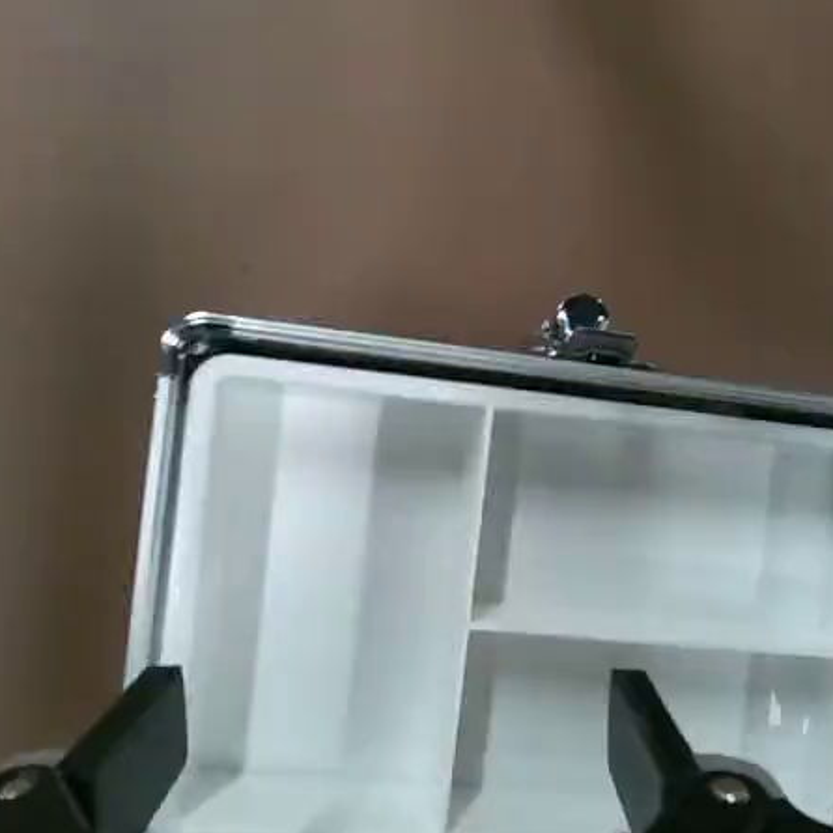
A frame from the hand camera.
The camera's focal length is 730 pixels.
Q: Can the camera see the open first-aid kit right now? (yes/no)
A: yes
